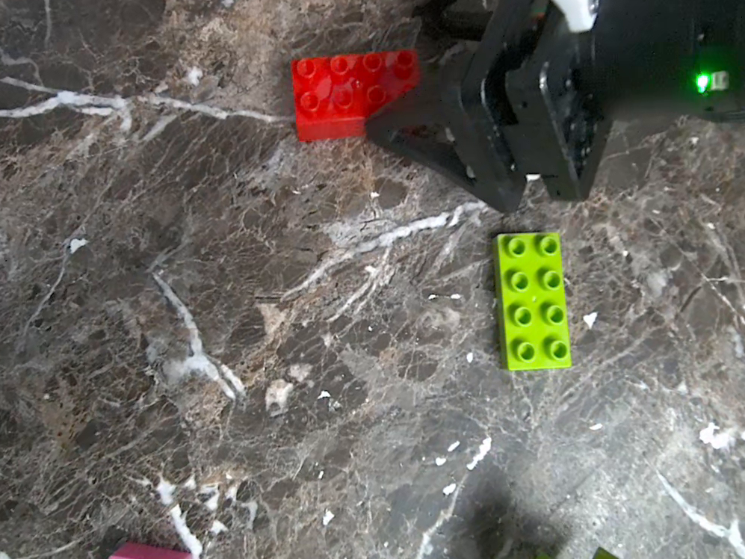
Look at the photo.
### If the arm reached for the image centre instead of the long lime brick at (x=533, y=300), which way would it need to shift to reach the long lime brick at (x=533, y=300), right or left? Format: JSON
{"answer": "right"}

### If this photo were printed across a two-page spread, which page would the long lime brick at (x=533, y=300) be on, left or right? Format: JSON
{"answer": "right"}

